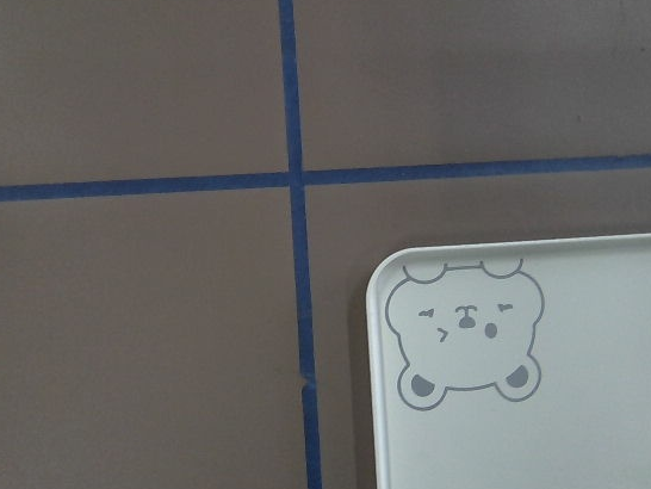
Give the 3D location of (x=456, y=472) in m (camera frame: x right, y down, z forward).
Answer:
(0.089, 0.156, 0.375)

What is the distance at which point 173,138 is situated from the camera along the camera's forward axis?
0.369 m

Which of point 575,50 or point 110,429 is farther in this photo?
point 575,50

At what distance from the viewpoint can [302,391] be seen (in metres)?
0.369

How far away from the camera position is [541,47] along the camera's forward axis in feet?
1.326

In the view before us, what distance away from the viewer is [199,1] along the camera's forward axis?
1.233 ft

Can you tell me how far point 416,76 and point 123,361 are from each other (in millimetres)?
277

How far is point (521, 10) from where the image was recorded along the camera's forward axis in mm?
404

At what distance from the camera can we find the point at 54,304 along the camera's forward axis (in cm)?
35.3

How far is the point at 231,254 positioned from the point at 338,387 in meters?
0.114

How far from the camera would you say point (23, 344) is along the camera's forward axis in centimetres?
34.9

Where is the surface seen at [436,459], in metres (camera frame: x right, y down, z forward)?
(0.076, 0.146, 0.374)

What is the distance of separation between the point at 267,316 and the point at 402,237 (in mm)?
107

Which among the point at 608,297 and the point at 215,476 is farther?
the point at 608,297

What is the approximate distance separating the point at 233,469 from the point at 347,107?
10.03 inches

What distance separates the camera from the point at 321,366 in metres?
0.371

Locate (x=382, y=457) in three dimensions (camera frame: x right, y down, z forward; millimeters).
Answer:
(38, 142, 365)

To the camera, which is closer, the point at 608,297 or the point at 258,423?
the point at 258,423

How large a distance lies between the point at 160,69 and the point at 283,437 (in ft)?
0.846

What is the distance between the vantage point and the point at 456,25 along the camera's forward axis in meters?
0.397

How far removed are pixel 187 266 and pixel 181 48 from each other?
5.74 inches
